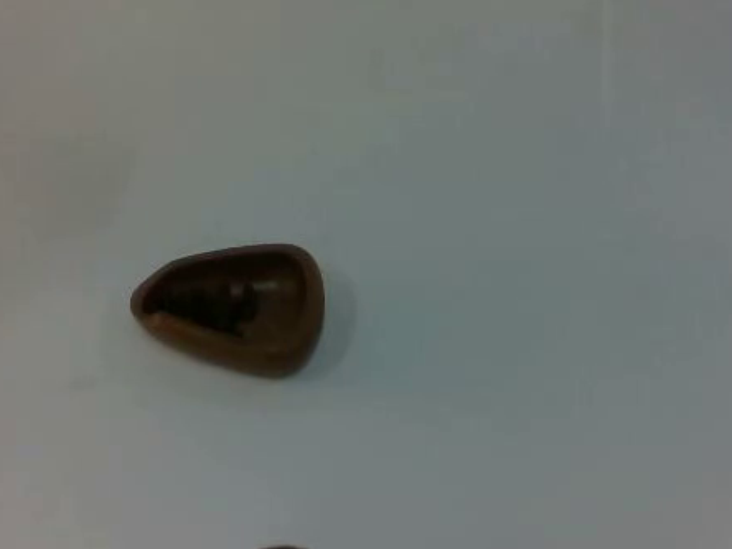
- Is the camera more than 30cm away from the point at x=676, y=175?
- Yes
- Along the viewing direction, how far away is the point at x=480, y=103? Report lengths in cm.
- Approximately 64.3cm
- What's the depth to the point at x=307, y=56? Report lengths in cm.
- Approximately 67.5cm
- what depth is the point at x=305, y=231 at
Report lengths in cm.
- Approximately 55.8cm
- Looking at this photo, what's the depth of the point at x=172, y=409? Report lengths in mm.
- Approximately 471mm
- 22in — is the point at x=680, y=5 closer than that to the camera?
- No
